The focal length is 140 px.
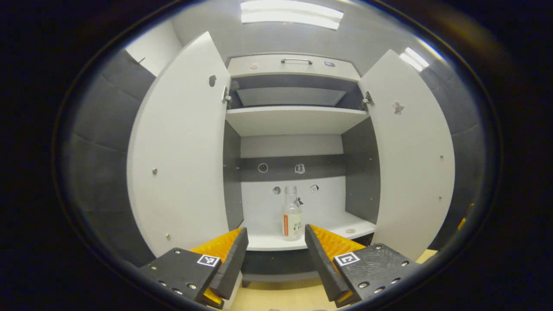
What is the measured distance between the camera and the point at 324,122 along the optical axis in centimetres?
47.9

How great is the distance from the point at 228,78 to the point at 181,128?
317 mm

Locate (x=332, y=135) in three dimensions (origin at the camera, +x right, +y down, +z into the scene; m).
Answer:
(0.279, -0.129, 0.639)

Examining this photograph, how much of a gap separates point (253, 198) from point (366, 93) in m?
0.665

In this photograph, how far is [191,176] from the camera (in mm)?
210

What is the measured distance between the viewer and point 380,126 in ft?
1.084

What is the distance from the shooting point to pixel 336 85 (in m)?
0.437

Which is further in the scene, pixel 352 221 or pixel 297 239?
pixel 352 221

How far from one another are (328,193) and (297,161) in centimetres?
23.6

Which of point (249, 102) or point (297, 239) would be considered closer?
point (297, 239)

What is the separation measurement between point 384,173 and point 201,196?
49.2 centimetres

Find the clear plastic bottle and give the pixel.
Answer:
(292, 214)

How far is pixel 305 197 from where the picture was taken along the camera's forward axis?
59.6 centimetres

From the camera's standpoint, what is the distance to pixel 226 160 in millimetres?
424

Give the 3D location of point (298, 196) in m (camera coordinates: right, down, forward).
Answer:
(0.103, 0.195, 0.596)

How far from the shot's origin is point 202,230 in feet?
0.694

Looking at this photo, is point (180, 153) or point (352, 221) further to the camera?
point (352, 221)

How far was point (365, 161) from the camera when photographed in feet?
1.458
